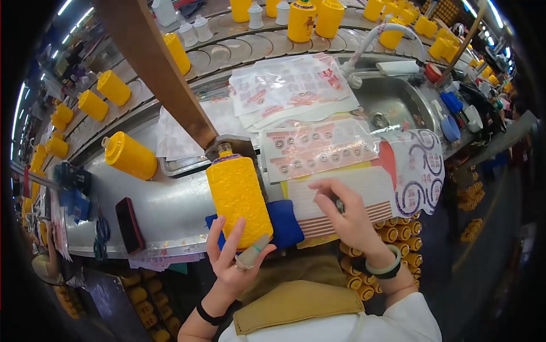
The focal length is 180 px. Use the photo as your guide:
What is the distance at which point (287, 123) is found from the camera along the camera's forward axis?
0.446m

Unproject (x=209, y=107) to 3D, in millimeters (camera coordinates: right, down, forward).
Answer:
(-204, -169, 467)

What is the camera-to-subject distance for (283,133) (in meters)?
0.437

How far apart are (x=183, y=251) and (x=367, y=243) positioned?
1.355 feet

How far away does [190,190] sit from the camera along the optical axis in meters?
0.405

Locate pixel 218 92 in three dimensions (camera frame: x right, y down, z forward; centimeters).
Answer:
(-18.5, -22.2, 48.0)

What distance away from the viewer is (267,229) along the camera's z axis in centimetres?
28.4

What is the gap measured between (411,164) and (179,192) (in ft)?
2.191

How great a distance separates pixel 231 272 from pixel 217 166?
16.7 centimetres

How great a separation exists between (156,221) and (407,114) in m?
0.982

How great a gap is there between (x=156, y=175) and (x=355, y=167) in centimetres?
54.5

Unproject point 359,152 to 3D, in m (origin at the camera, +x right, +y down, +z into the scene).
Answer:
(0.210, -0.034, 0.424)

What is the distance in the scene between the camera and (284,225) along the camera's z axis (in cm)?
34.5

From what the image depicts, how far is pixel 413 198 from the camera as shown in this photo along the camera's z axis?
39.3cm

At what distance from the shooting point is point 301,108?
0.457 meters

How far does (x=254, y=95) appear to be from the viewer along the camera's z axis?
1.511ft

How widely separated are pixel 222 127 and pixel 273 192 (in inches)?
8.72

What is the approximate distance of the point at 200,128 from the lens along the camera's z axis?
0.259 m
